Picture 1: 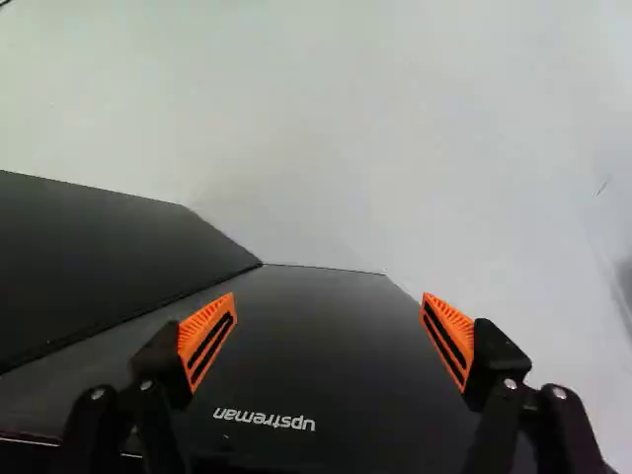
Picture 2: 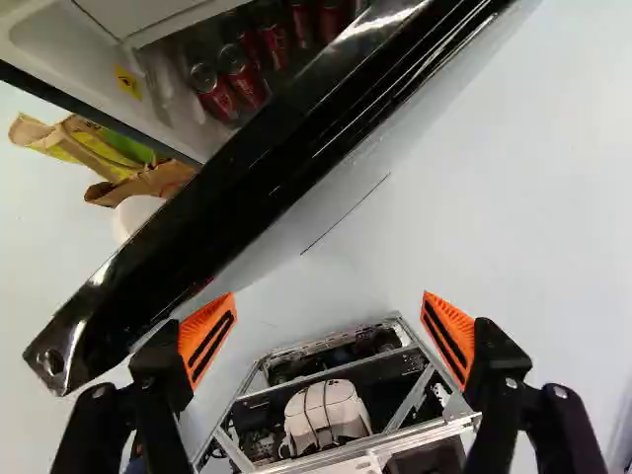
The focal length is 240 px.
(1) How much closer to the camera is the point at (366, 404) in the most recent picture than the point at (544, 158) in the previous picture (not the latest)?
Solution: 29.9 centimetres.
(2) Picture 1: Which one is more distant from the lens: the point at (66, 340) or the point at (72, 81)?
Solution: The point at (72, 81).
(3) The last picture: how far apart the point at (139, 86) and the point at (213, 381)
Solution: 103.7 centimetres.
